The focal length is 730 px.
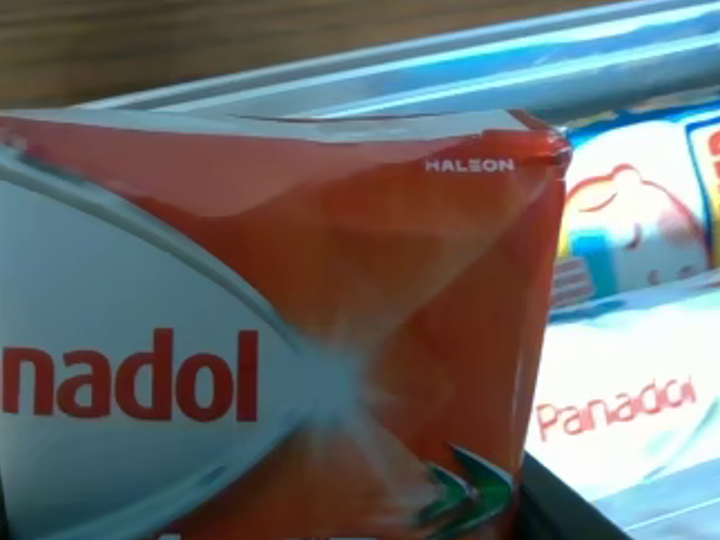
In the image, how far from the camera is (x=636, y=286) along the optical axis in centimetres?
23.7

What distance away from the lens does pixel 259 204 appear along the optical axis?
6.6 centimetres

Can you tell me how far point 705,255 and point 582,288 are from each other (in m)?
0.041

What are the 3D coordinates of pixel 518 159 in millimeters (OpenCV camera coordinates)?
(14, -10, 69)

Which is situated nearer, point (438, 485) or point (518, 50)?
point (438, 485)

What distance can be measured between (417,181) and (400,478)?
2.9cm

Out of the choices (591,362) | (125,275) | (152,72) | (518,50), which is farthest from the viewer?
(518,50)

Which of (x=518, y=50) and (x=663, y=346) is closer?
(x=663, y=346)

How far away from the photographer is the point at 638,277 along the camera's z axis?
9.39 inches

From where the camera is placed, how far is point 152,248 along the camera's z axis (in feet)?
0.213

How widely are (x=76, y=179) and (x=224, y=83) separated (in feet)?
0.609

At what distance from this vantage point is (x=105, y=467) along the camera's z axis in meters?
0.068

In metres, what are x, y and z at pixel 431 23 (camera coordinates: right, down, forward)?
(0.025, -0.089, 0.263)

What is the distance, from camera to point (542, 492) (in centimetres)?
8.2

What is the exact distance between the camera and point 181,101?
0.235 meters

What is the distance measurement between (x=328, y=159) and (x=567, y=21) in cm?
23.5

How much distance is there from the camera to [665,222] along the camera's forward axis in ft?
0.787

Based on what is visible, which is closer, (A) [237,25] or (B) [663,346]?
(B) [663,346]

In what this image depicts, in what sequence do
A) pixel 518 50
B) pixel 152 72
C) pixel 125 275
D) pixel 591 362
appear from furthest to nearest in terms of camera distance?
pixel 518 50, pixel 152 72, pixel 591 362, pixel 125 275

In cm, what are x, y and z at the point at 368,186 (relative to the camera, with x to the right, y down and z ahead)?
(0.1, -0.8, 6.7)

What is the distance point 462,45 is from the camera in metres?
0.263

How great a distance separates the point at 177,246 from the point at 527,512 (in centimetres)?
4.5

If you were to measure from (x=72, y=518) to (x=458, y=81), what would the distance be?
22.2 centimetres
